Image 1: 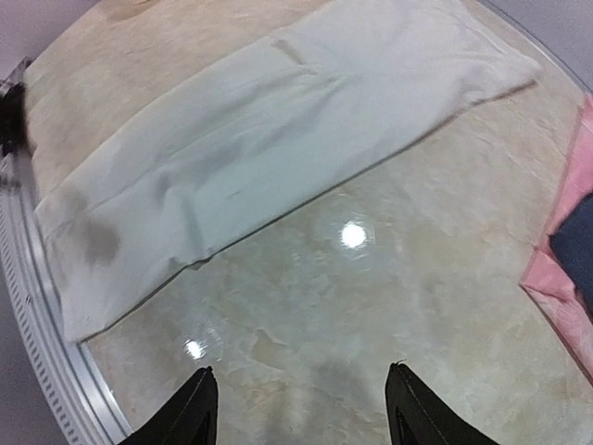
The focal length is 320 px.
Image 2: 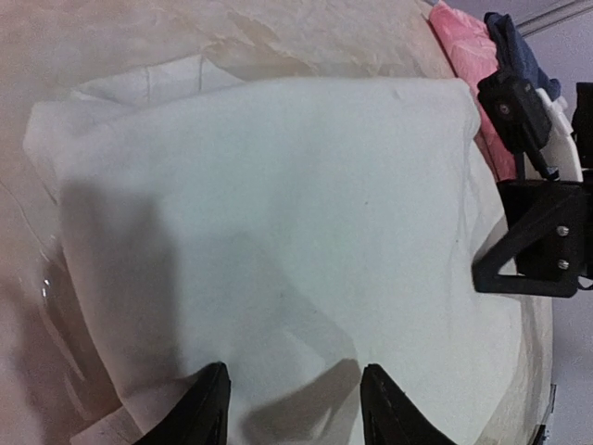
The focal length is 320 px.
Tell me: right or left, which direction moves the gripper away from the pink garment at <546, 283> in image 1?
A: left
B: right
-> A
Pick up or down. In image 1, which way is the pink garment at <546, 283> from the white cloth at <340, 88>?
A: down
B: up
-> A
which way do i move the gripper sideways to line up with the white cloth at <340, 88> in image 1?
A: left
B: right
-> B
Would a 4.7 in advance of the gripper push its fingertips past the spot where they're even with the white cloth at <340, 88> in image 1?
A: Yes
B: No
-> B
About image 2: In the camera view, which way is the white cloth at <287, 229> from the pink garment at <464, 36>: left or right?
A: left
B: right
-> A
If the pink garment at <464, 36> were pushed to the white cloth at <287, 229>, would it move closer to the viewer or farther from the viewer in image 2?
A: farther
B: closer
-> B
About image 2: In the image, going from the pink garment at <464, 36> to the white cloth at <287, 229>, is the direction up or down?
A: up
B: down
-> B
